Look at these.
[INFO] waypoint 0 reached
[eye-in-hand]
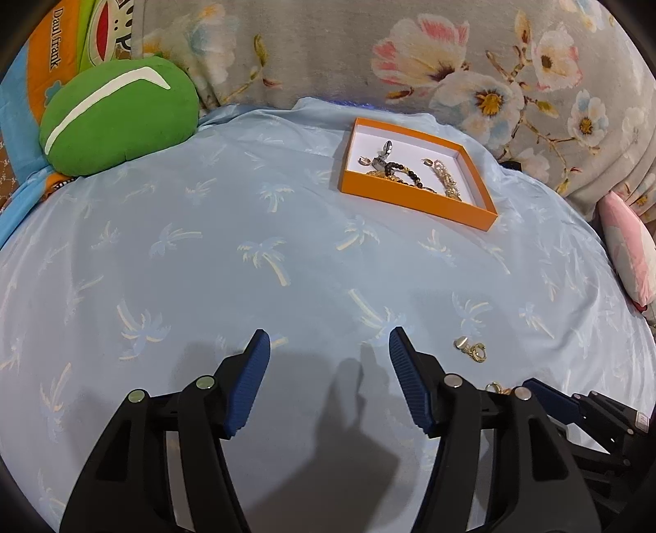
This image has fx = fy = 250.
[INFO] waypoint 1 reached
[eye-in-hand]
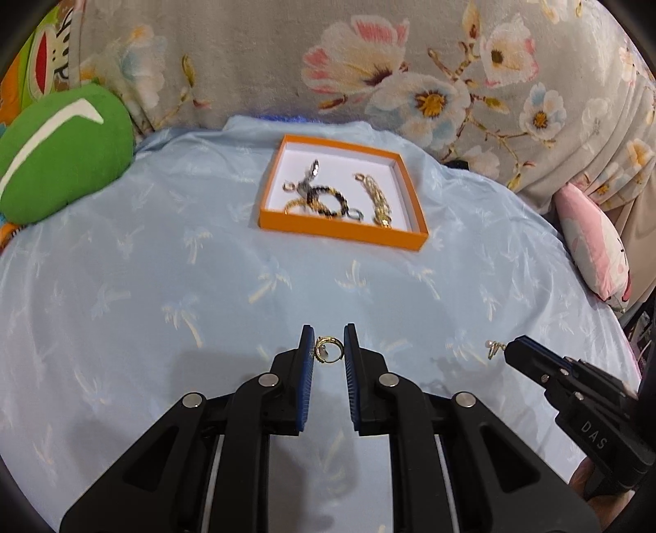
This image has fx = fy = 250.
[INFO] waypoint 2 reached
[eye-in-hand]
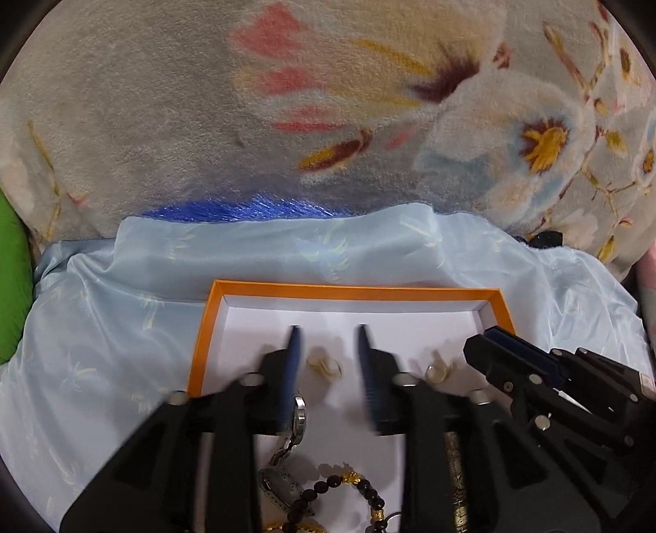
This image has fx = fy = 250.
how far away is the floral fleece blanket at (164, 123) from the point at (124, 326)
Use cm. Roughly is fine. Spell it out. sixteen centimetres
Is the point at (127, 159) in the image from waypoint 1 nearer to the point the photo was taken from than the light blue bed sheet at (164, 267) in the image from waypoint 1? no
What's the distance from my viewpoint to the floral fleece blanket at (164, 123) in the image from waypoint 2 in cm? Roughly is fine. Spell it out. thirteen centimetres
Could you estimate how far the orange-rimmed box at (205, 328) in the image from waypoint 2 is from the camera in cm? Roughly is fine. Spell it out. thirteen centimetres
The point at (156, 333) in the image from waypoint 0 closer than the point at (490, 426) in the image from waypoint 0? no
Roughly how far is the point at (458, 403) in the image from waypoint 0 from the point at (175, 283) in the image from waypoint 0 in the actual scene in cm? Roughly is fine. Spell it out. eighteen centimetres
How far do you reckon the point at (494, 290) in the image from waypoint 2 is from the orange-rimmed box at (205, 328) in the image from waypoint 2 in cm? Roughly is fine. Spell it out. twenty centimetres
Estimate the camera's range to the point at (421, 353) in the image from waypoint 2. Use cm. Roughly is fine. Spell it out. sixteen centimetres
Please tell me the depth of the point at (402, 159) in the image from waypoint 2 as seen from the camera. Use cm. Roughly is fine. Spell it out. eighteen centimetres
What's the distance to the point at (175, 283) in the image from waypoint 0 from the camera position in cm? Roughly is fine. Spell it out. sixteen centimetres
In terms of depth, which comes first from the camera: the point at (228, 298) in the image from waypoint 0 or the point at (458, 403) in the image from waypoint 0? the point at (458, 403) in the image from waypoint 0
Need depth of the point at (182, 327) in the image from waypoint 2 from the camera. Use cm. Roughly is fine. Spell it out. sixteen centimetres
